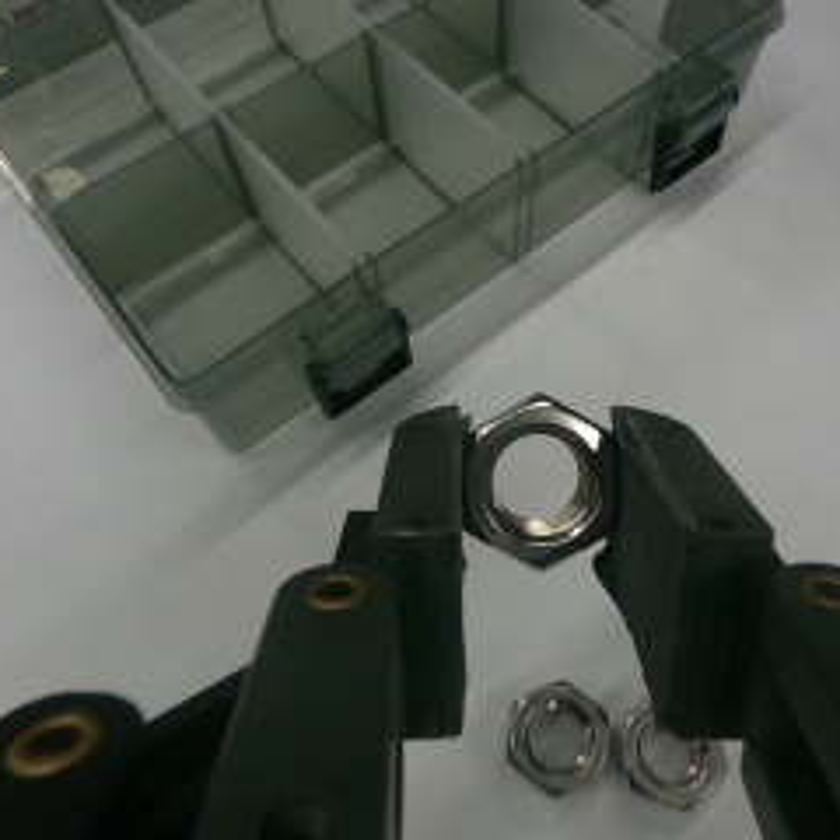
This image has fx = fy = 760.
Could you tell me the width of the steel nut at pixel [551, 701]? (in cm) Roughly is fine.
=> 2 cm
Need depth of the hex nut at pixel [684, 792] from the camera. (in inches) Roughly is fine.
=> 6 in
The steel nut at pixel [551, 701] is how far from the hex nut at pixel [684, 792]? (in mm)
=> 31 mm
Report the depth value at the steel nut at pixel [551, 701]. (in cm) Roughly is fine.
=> 16 cm
